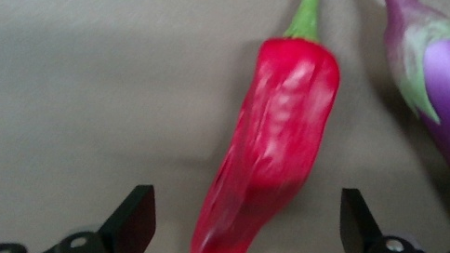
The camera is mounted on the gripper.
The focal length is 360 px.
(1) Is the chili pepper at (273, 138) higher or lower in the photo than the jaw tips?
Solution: In the photo, the chili pepper at (273, 138) appears higher than the jaw tips.
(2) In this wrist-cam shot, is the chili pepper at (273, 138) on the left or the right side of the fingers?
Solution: Looks like right.
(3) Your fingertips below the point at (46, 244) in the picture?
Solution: No.
